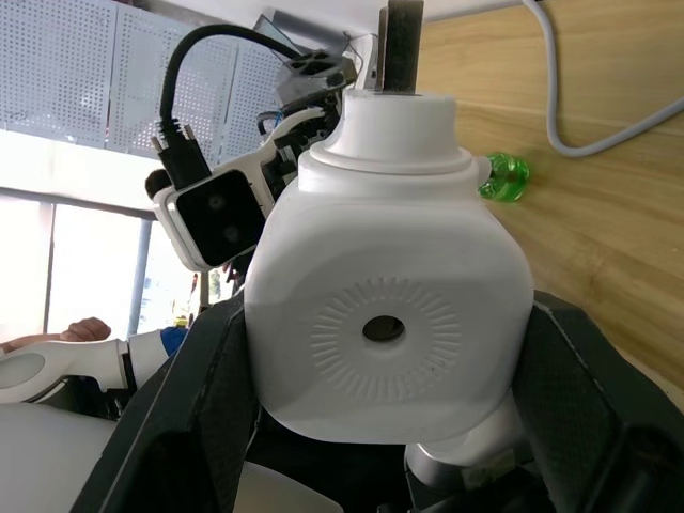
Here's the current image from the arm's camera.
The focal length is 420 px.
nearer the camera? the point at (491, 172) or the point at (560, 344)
the point at (560, 344)
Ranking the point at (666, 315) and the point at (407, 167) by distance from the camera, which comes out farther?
the point at (666, 315)
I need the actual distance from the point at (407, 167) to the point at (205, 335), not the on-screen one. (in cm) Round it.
5 cm
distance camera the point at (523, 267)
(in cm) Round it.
8 cm
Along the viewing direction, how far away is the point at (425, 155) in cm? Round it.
8 cm
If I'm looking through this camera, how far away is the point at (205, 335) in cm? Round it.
8 cm
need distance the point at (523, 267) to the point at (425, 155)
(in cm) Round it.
3 cm
